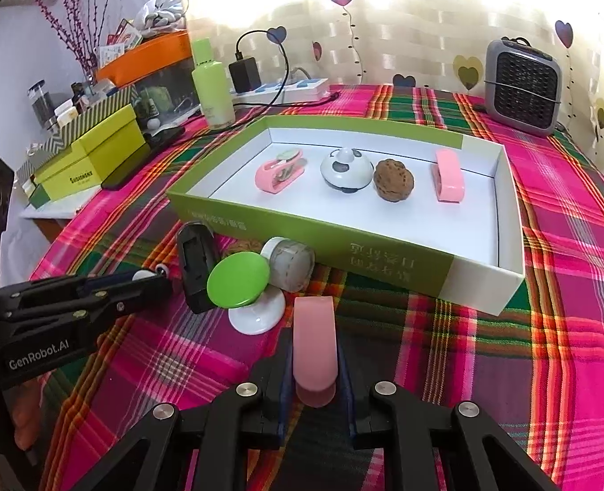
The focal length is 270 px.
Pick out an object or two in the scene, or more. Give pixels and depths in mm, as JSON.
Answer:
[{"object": "green-walled cardboard tray", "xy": [310, 232], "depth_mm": 147}, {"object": "flat pink plastic clip", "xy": [315, 348], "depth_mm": 103}]

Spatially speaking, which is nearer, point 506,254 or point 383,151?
point 506,254

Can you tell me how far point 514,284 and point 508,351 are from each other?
36 millimetres

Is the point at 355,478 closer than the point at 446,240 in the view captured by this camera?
Yes

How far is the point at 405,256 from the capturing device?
0.124 meters

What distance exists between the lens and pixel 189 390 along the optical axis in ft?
0.396

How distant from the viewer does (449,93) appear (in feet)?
1.298

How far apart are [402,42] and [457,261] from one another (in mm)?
508

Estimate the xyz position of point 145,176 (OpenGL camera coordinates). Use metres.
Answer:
(-0.217, 0.099, -0.327)

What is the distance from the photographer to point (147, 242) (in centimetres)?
21.8

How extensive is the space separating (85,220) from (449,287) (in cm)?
42.2

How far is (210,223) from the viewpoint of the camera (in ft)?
0.638

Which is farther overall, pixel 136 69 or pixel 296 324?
pixel 136 69

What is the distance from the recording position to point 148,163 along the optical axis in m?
0.363

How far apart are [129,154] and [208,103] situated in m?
0.209

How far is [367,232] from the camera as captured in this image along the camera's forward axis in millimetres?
127

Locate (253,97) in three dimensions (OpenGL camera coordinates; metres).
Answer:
(-0.088, 0.267, -0.435)

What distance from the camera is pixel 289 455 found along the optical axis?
0.302ft
